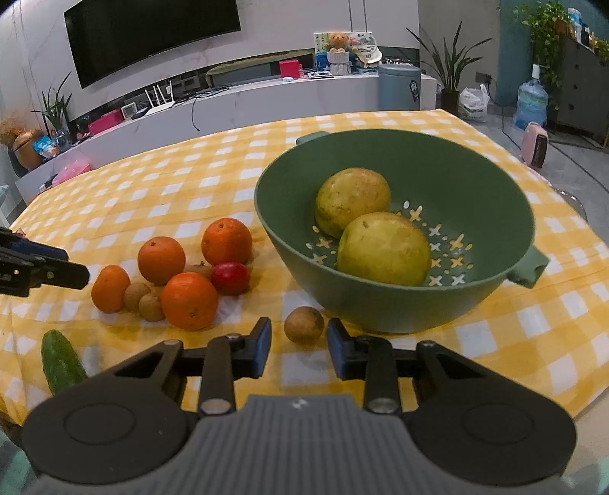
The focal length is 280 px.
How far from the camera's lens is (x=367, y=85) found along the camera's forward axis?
1463mm

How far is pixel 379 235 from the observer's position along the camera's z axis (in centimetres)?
17.7

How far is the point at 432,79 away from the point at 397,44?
37.5cm

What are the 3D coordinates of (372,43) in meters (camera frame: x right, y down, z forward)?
(0.470, -1.401, 1.437)

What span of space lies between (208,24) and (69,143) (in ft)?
4.64

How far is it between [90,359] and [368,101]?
5.960 ft

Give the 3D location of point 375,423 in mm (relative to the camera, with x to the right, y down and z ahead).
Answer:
(14, 32, 47)

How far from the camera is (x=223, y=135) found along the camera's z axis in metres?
0.53

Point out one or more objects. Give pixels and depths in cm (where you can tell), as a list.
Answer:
- lone brown longan [303, 324]: 18.0 cm
- green colander bowl [399, 304]: 13.1 cm
- grey bin [399, 86]: 127.5 cm
- green cucumber [61, 361]
- water jug [531, 102]
- red plum [230, 278]: 21.8 cm

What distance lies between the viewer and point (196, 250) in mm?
279

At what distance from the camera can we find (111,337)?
0.674 feet

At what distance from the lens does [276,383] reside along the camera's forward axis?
17.2 centimetres

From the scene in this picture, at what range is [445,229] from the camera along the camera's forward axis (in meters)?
0.25

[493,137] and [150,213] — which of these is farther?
[493,137]

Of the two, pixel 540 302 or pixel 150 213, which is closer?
pixel 540 302

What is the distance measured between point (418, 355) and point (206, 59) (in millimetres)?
2053

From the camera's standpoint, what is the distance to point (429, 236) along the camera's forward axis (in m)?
0.25

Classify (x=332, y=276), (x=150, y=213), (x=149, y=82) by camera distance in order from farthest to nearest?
(x=149, y=82) → (x=150, y=213) → (x=332, y=276)
